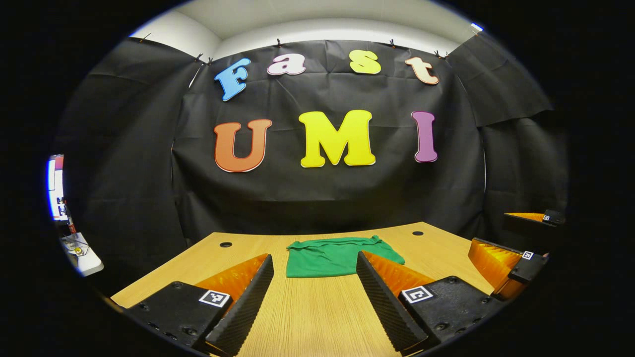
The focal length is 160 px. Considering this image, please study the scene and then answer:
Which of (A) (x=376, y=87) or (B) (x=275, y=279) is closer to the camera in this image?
(B) (x=275, y=279)

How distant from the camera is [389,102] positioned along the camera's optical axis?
671 mm

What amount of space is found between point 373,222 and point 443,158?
552 millimetres

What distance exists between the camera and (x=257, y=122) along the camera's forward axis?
700mm

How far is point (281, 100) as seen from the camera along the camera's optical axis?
2.260 feet

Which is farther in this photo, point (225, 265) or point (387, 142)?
point (387, 142)

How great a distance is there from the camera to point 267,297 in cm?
25.3

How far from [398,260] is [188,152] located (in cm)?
108.8

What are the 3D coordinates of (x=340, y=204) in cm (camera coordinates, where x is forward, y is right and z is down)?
(73.9, 11.7, 13.1)

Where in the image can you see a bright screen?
(55, 186)

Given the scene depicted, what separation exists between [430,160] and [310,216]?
2.311 feet

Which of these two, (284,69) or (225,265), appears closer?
(225,265)

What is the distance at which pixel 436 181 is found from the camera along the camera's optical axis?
663 mm

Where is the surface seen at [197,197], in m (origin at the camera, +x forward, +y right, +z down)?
(0.720, -0.678, 0.113)

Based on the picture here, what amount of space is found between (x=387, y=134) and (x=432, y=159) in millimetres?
294

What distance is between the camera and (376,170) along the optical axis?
2.321 feet

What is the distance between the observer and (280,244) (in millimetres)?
559

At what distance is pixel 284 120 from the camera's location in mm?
703

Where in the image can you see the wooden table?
(317,312)

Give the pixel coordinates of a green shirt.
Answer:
(332, 256)
